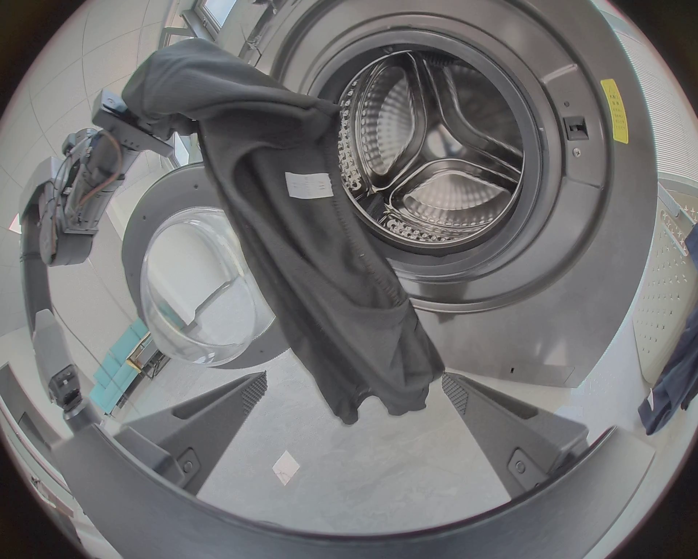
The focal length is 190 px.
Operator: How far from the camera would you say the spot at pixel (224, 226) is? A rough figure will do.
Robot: 28 centimeters.
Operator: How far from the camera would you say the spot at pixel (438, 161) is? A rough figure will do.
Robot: 39 centimeters.
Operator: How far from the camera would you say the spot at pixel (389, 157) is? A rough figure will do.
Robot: 46 centimeters.
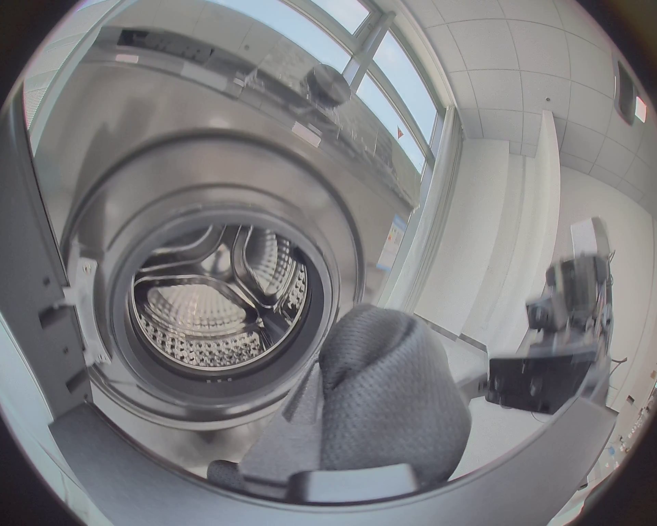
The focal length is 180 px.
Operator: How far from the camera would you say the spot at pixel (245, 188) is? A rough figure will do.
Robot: 17 centimeters.
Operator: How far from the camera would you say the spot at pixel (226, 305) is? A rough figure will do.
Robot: 47 centimeters.
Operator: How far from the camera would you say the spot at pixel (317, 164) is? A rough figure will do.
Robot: 20 centimeters.
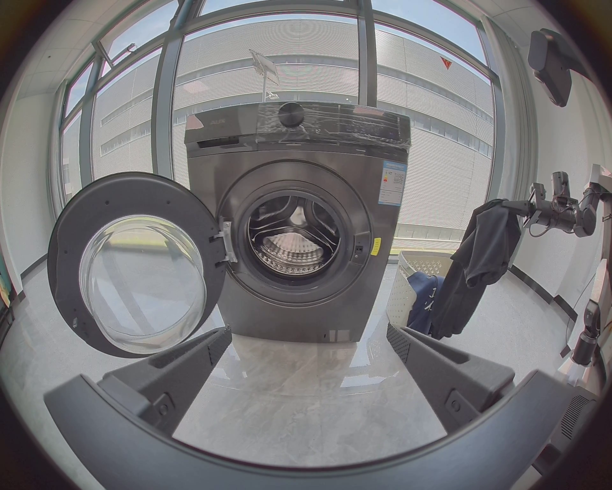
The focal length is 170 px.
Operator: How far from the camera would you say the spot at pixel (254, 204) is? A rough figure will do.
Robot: 41 centimeters.
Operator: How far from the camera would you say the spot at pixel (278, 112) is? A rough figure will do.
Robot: 30 centimeters.
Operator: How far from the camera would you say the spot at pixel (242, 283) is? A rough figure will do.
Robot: 53 centimeters.
